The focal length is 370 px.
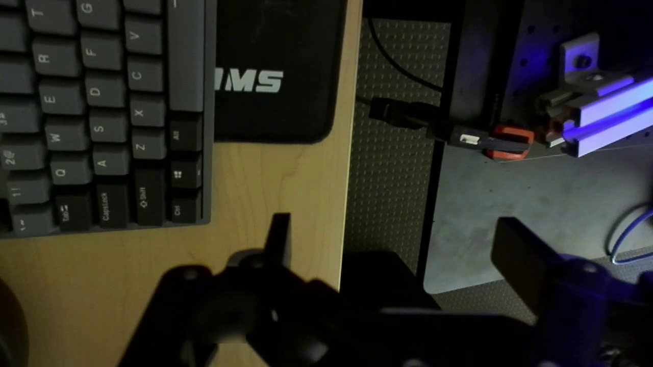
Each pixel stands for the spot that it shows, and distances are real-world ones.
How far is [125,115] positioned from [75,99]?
0.023 metres

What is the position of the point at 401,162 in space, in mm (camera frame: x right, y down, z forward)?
(241, -73, 1195)

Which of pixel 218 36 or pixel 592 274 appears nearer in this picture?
pixel 592 274

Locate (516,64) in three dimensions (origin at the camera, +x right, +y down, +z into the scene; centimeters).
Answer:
(15.6, -9.9, 30.9)

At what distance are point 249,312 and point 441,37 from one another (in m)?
1.071

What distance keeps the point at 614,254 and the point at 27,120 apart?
1.967ft

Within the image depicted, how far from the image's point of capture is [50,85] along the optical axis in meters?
0.180

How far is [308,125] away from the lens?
25.6 cm

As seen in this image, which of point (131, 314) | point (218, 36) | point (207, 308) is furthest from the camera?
point (131, 314)

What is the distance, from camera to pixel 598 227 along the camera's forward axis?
45.3 cm

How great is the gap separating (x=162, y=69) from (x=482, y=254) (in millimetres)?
358

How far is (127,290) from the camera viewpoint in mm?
271

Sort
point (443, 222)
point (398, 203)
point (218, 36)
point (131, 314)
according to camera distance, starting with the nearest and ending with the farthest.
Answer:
point (218, 36) < point (131, 314) < point (443, 222) < point (398, 203)

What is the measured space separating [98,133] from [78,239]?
9.2 cm

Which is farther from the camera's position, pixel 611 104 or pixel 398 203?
pixel 398 203

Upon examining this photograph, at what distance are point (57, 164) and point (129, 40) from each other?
74 mm

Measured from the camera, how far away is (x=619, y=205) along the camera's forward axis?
0.448 meters

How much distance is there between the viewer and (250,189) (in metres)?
0.266

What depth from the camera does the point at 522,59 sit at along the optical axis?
0.308 meters

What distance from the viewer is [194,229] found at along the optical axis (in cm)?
26.7

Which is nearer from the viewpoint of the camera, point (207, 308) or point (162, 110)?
point (207, 308)

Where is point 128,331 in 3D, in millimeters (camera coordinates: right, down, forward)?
(-150, 111, 285)

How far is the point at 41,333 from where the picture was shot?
26.4cm
